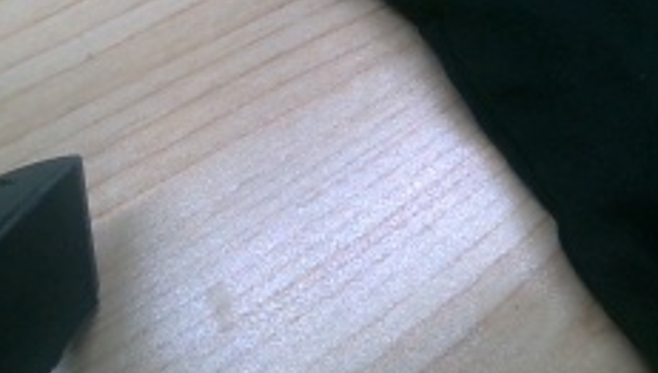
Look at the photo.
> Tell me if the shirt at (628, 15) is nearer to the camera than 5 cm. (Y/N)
N
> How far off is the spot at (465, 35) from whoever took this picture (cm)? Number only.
10.2
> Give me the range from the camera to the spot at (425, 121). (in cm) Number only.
11.2
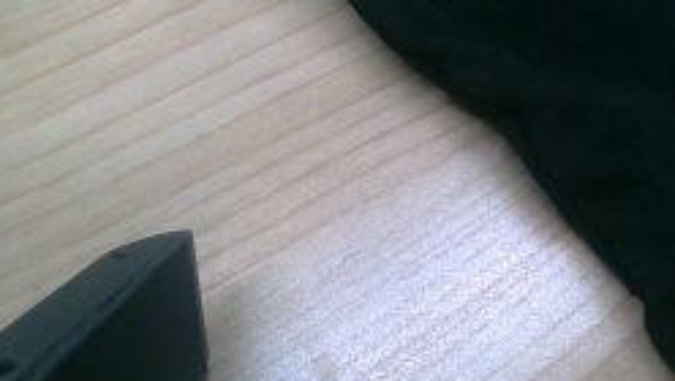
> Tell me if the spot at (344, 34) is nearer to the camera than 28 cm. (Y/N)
Y
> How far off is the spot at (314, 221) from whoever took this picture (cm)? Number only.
11.2
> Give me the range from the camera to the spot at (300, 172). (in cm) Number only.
11.8
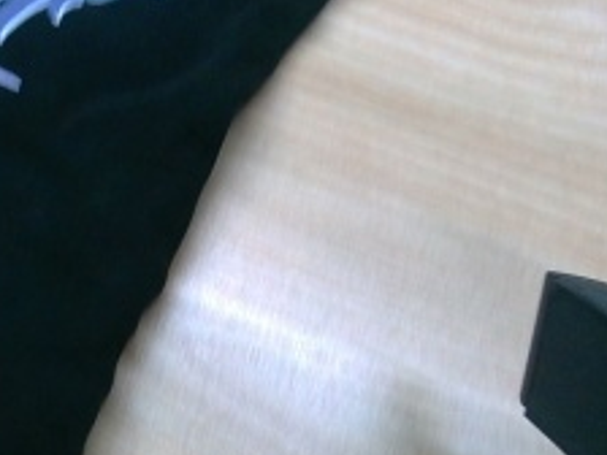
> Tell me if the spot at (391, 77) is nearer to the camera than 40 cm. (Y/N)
Y
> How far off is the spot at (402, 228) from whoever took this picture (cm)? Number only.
14.5
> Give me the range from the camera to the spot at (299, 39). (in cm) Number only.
16.5
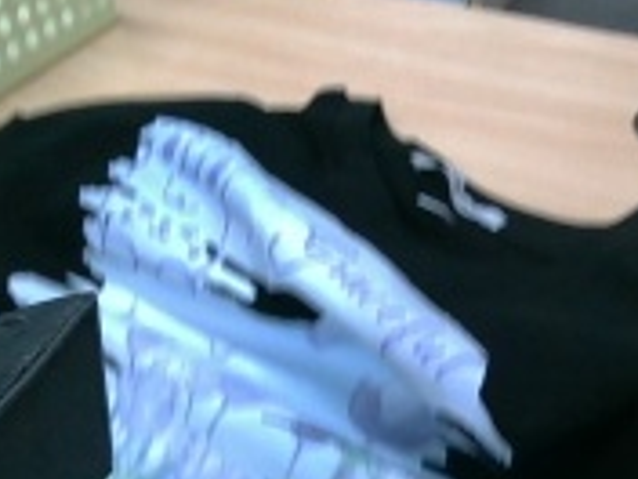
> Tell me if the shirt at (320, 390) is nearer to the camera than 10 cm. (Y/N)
N
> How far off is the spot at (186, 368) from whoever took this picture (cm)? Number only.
29.9
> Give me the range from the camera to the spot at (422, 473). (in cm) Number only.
25.6
